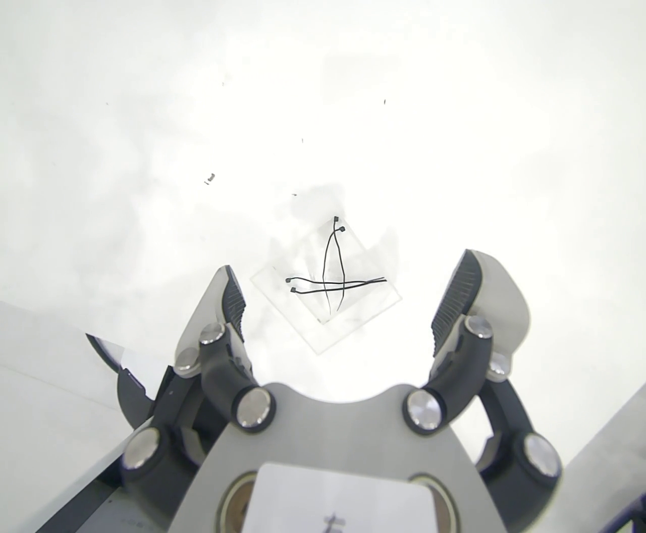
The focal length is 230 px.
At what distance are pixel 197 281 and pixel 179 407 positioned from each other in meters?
0.181

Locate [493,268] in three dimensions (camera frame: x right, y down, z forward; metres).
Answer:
(0.061, 0.008, 0.091)

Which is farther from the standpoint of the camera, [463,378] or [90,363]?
[90,363]

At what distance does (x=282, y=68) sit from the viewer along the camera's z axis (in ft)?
0.605

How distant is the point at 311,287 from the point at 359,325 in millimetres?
66

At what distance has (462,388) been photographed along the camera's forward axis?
0.065 m

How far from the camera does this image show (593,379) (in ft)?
0.828

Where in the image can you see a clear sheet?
[368, 315]

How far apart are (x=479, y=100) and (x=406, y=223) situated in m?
0.116

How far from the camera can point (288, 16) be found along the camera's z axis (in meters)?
0.176

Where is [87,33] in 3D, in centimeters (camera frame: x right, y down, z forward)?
(-20.4, -17.3, 17.7)

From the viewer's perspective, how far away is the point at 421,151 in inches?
7.82

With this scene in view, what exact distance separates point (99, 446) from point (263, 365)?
5.302ft

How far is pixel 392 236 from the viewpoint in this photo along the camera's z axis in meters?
0.217

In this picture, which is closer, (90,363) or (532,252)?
(532,252)

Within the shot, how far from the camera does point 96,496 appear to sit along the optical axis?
37.0 cm

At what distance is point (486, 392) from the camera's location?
0.076 metres

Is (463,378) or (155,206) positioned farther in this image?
(155,206)
